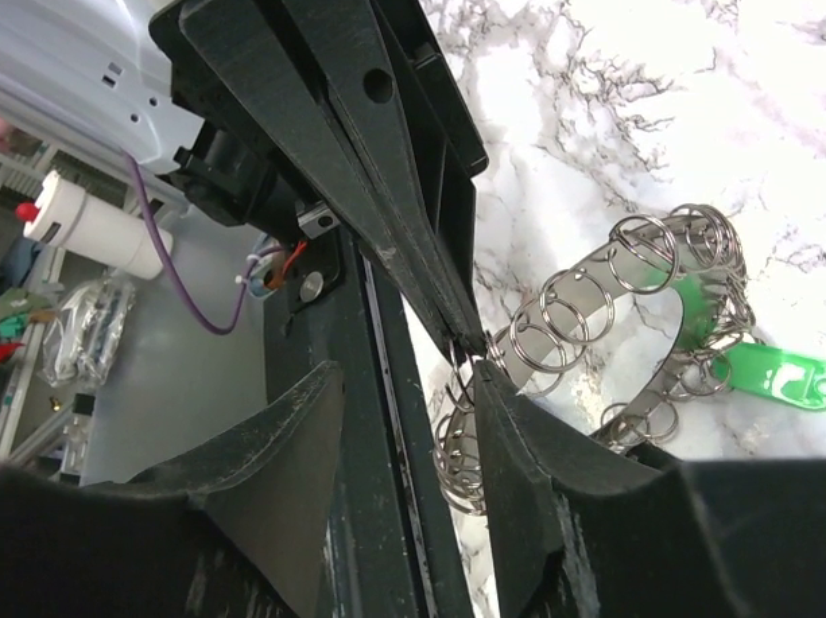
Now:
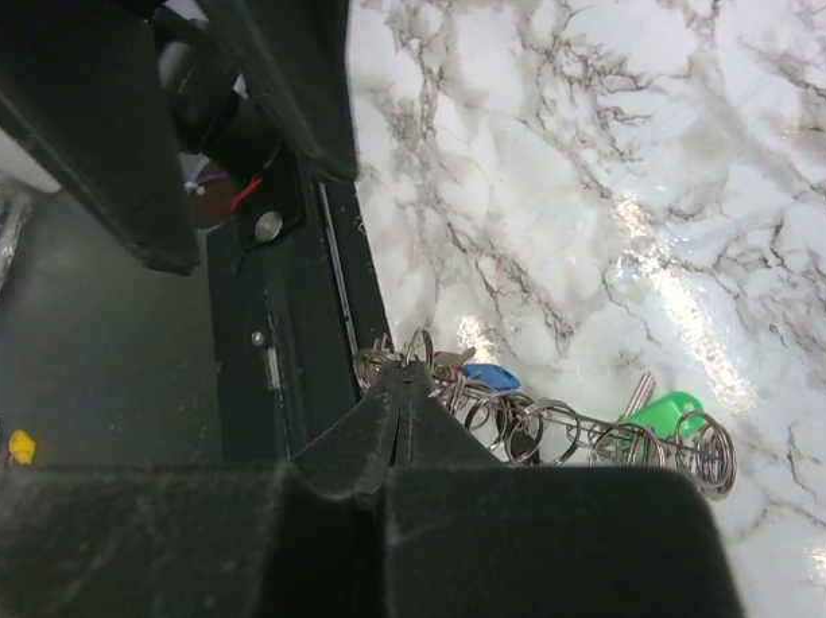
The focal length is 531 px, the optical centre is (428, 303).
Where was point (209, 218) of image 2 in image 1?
[266, 287]
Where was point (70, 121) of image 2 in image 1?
moved
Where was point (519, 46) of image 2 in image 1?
[536, 75]
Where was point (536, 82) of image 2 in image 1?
[554, 107]
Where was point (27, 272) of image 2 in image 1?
[130, 352]
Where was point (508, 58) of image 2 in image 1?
[526, 89]
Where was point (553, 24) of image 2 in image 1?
[567, 47]
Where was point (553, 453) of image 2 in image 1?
hidden
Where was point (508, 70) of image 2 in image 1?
[526, 100]
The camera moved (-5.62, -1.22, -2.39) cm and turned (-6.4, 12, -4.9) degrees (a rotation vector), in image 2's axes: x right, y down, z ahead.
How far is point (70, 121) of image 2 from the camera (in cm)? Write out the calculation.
Same point in image 1: it moved, so can't triangulate
Depth by eye: about 10.6 cm
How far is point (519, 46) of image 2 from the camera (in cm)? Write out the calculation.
Same point in image 1: (536, 75)
Lens distortion: small
Corrected for the turn = (536, 75) rotated by (6.4, -12, 4.9) degrees = (448, 13)
Shift in x = 448 - 519 = -71 px
Pixels from centre = 448 - 428 = 20 px
Depth = (focal length * move right - pixels from centre * move ahead) / shift = (531 * (-5.62) - 20 * (-2.39)) / (-71) = (-2984.22 - (-47.8)) / (-71) = -2936.42 / (-71) = 41.4 cm
